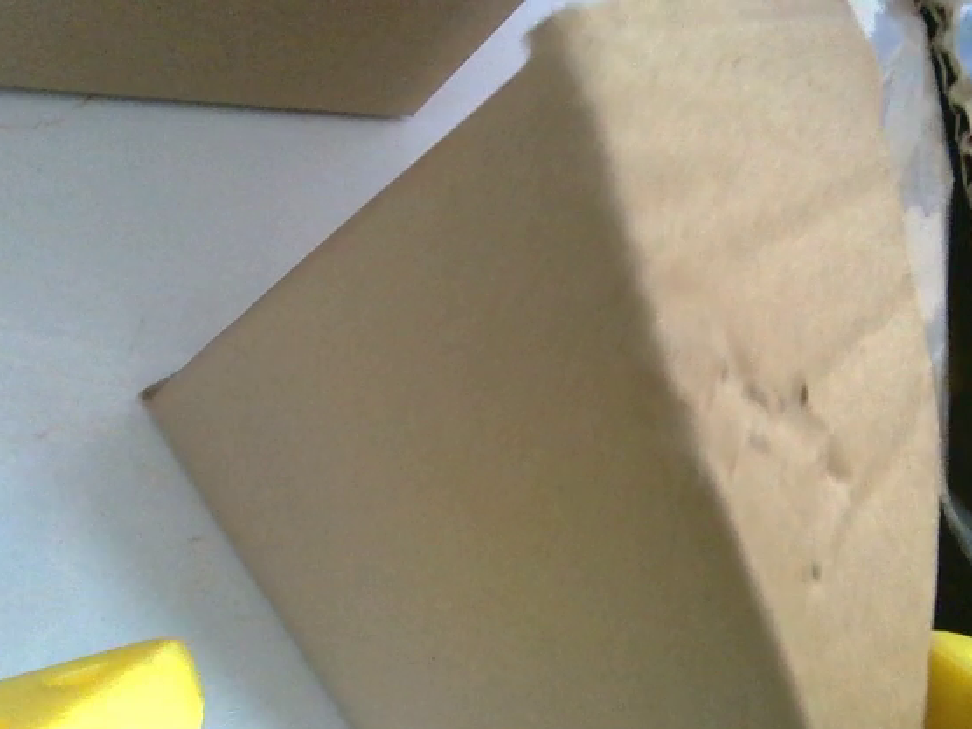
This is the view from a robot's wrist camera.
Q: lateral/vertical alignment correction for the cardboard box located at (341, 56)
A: 5.1 cm to the left, 8.0 cm up
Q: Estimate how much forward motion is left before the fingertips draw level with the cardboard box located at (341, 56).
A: 13.4 cm
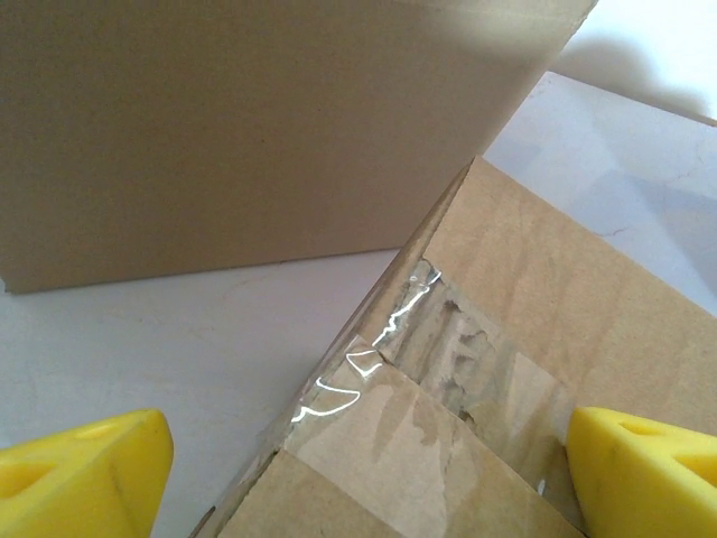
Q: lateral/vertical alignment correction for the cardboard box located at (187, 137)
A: 6.1 cm to the left, 4.7 cm up
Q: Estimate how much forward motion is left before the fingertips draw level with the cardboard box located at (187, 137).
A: 8.6 cm
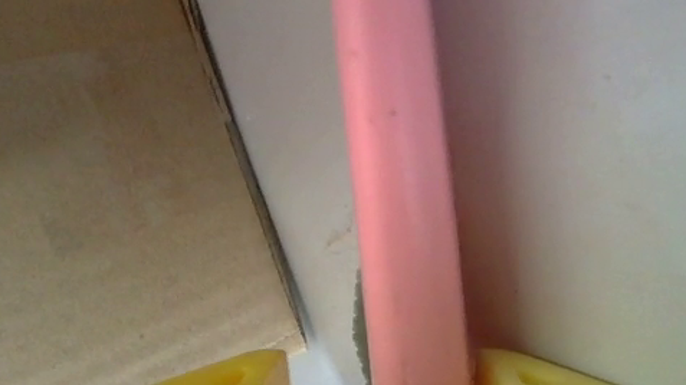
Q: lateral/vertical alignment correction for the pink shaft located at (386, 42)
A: 0.0 cm to the left, 5.6 cm up
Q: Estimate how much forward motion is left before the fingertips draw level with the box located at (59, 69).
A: 5.8 cm
